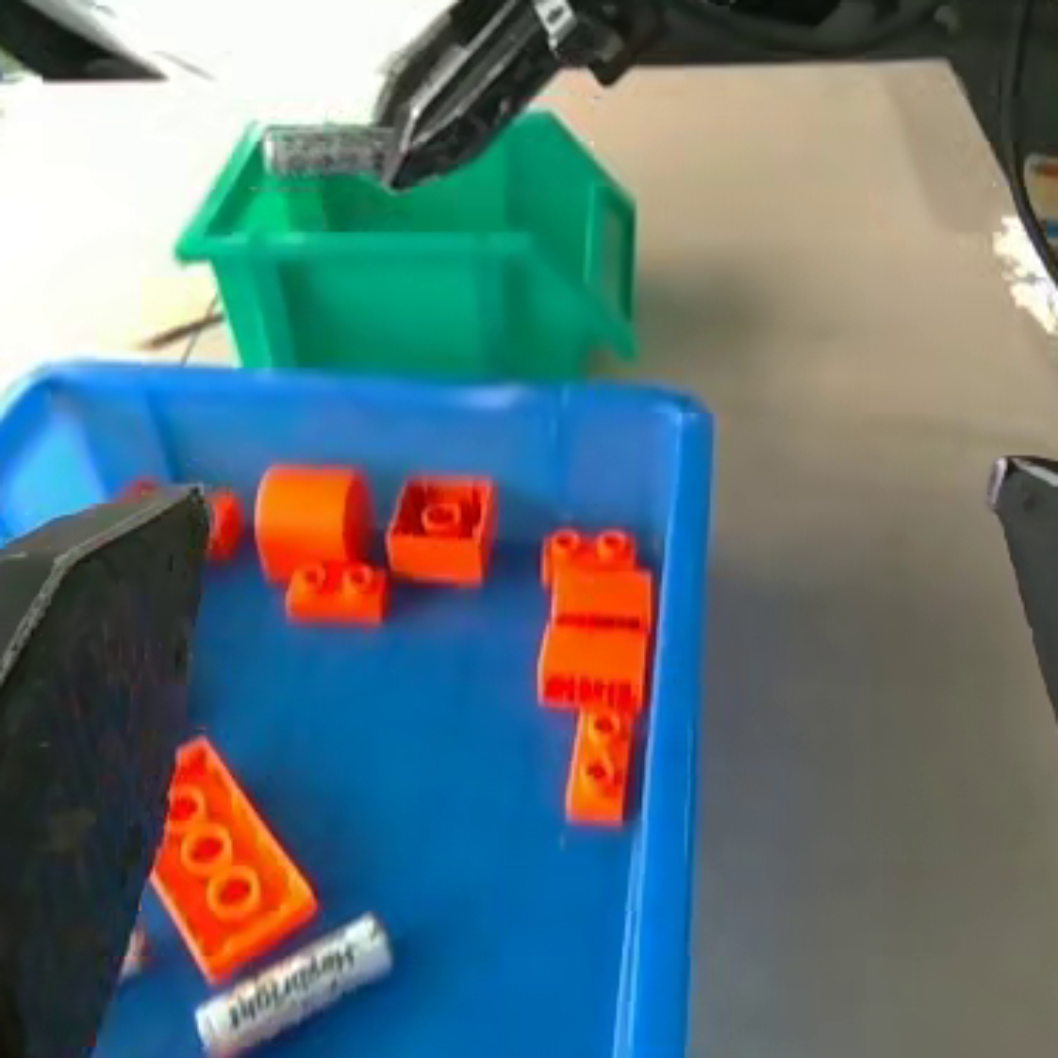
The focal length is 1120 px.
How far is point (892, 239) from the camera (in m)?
0.49
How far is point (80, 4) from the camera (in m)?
0.94
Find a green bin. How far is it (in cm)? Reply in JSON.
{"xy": [487, 272], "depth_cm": 37.2}
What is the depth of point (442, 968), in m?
0.25
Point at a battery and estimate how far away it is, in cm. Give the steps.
Location: (338, 966)
Edge pixels: (203, 1039), (386, 938)
Span in pixels = sqrt((386 - 203)^2 + (1039 - 938)^2) = 209 px
Physical span: about 4.3 cm
Depth = focal length * physical span / span in pixels = 1120 * 4.3 / 209 = 23.0 cm
